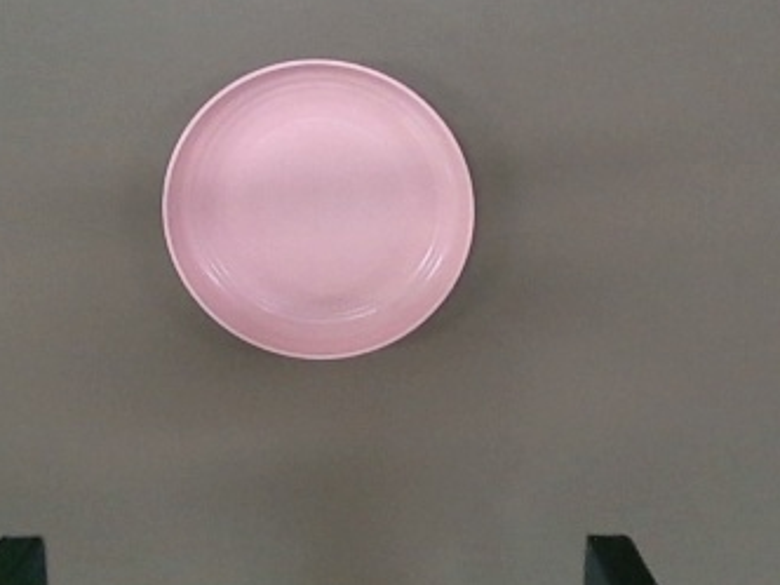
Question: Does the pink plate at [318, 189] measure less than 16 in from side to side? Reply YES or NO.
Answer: YES

